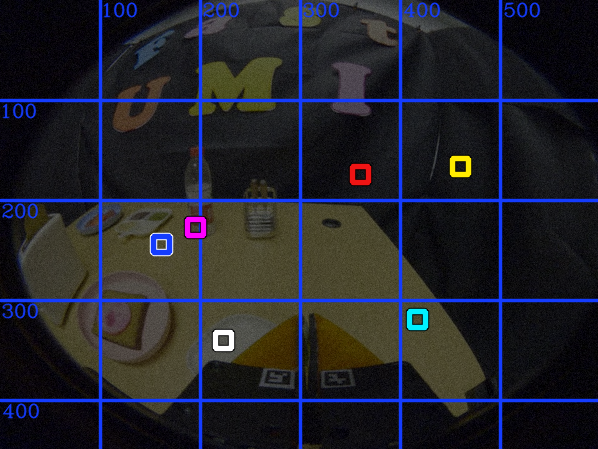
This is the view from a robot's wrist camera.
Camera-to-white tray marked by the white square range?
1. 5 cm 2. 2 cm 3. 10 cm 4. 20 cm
4

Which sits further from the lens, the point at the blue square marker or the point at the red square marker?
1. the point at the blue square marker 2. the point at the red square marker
2

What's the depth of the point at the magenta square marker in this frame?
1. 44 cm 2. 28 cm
1

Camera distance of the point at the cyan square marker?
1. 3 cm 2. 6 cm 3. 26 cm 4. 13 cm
3

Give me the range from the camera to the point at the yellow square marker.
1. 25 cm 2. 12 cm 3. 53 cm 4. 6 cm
3

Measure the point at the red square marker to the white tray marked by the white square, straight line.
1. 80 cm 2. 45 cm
1

